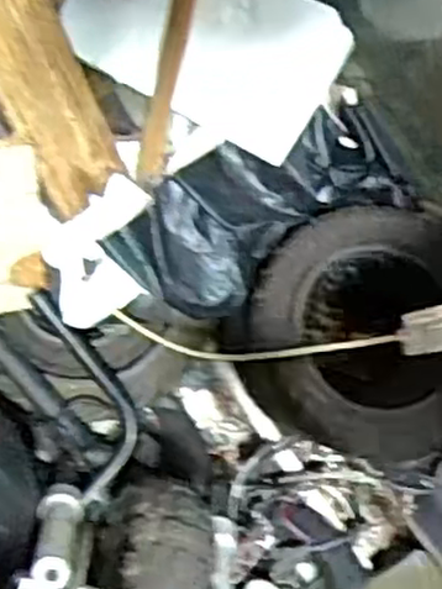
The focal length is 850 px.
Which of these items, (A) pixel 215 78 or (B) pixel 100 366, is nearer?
(A) pixel 215 78

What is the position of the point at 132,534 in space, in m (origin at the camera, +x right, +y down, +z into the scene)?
(-0.082, 0.216, 0.807)

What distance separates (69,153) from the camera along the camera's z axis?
0.923 m

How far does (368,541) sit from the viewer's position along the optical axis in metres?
1.066

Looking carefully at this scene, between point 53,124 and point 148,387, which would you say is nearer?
point 53,124

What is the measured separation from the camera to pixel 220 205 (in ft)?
3.028

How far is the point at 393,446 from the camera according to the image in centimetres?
88.2

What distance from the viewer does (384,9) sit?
0.906 metres

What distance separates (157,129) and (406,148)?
0.966 feet

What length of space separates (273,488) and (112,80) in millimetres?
517

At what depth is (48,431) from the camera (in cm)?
105.1

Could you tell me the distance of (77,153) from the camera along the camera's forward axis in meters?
0.929

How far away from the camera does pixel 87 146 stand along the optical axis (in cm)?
93.2

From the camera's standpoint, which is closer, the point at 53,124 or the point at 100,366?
the point at 53,124

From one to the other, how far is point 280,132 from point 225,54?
103mm

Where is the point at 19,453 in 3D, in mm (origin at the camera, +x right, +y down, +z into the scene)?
(-212, 165, 907)

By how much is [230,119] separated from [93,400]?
14.97 inches

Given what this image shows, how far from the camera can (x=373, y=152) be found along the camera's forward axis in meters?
0.982

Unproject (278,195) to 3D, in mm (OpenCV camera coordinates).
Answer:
(64, -111, 955)

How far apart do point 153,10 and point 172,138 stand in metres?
0.156

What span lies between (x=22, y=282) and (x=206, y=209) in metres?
0.237
